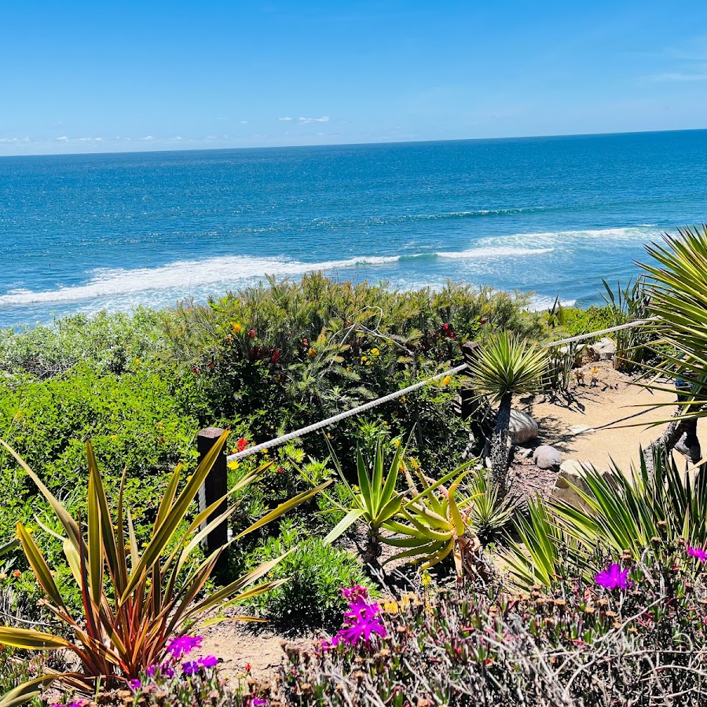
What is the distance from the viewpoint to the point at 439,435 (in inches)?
188

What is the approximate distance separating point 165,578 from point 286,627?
2.10ft

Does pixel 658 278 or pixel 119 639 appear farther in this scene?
pixel 658 278

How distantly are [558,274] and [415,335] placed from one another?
2011cm

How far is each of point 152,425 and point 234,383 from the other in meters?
0.85

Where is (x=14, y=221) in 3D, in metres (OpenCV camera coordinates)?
(-26.68, -10.36, 48.75)

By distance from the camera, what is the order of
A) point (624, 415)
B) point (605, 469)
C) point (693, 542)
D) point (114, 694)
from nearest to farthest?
1. point (114, 694)
2. point (693, 542)
3. point (605, 469)
4. point (624, 415)

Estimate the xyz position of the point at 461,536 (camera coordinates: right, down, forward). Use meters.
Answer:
(0.56, 0.94, 3.19)

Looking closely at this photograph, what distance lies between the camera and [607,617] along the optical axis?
190 cm

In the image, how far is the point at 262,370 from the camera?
4.45m

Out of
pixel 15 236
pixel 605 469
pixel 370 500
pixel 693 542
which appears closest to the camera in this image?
pixel 693 542

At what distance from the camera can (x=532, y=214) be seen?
41.6 metres

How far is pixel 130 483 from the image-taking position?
3.28m

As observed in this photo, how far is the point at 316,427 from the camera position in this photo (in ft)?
12.2

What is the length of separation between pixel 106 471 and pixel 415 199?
52361 millimetres

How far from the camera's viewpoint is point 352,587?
2.74m

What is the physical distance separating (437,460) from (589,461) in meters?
1.62

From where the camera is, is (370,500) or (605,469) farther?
(605,469)

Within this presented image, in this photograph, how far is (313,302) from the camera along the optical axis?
4.98 meters

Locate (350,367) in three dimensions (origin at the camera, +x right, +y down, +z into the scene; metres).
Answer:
(-0.02, 0.11, 4.78)

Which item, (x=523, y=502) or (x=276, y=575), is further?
(x=523, y=502)

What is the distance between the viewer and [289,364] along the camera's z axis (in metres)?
4.66

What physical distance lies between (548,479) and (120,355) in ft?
13.1
